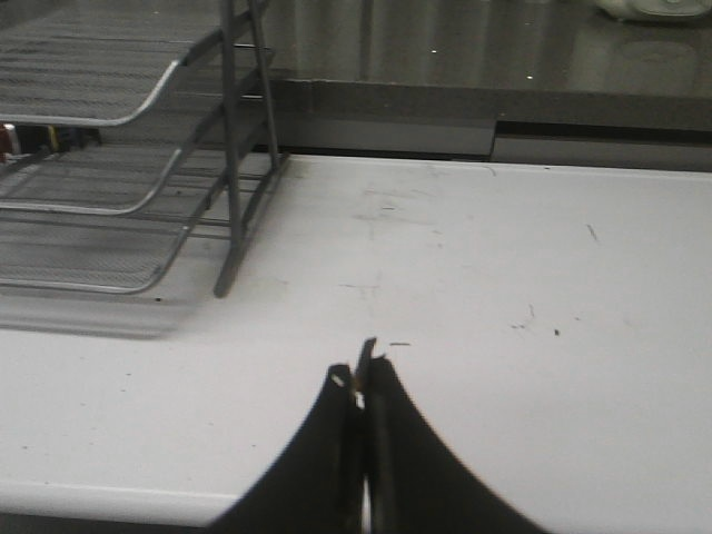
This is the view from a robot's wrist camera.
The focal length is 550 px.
The point at 396,155 is how far from the camera?
around 69.8 centimeters
Work out how far the point at 388,375 is from the point at 396,155.
around 61.4 centimeters
I'm trying to tell which is farther from the camera, the point at 233,476 or the point at 293,374.
the point at 293,374
Check which of the point at 424,512 and the point at 388,375 is farther from the camera.
the point at 388,375
Depth reading at the point at 671,326?
around 43.8 centimeters
How far from the camera would you say the point at 307,259 is?
around 50.6 centimeters
